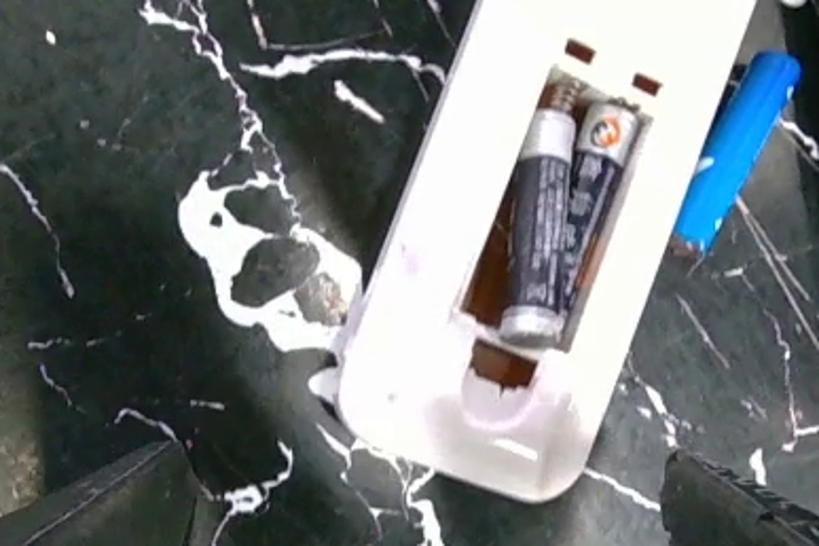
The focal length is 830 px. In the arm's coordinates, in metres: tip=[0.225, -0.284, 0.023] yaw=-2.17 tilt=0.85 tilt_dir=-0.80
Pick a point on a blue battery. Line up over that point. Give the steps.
Blue battery: at (745, 123)
Where the gripper would land: (419, 465)
Error right in the image ≈ 0.066 m
Error up in the image ≈ 0.066 m
Image right, in the arm's axes = (cos(yaw), sin(yaw)) = (cos(-2.17), sin(-2.17)) = (-0.564, -0.826)
Image up, in the arm's axes = (-sin(yaw), cos(yaw)) = (0.826, -0.564)
Move = error right × image right + error up × image up = 0.066 × (-0.564, -0.826) + 0.066 × (0.826, -0.564) = (0.017, -0.092) m
Target = tip + move = (0.225, -0.284) + (0.017, -0.092) = (0.242, -0.376) m
Distance to move = √(0.017² + (-0.092)²) = 0.094 m
Lined up already (within 0.02 m)? 0.094 ≥ 0.02, so no
